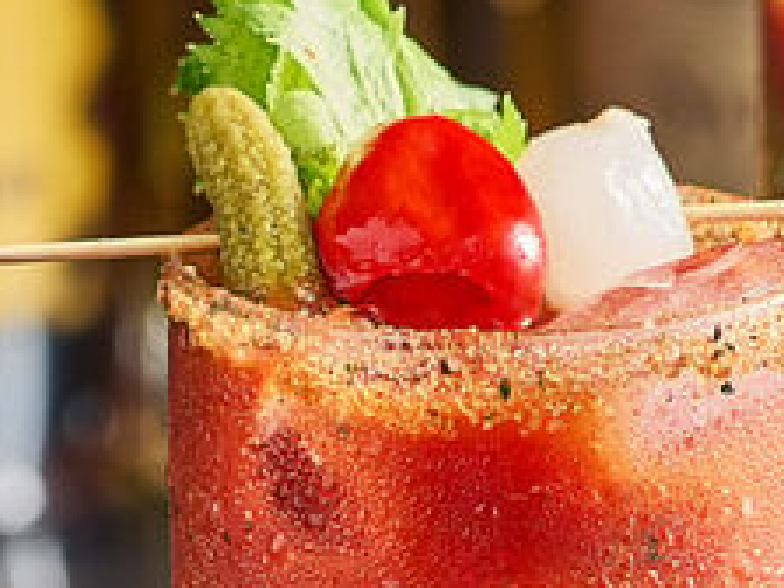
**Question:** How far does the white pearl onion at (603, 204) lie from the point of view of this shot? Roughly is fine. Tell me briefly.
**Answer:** In camera coordinates, the white pearl onion at (603, 204) has a depth of 29 inches.

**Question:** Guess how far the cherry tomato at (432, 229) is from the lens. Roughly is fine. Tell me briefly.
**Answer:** From where the picture was taken, the cherry tomato at (432, 229) is about 28 inches away.

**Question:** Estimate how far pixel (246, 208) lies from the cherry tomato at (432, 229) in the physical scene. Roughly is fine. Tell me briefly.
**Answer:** A straight line from the cherry tomato at (432, 229) to pixel (246, 208) would be 1 inch long.

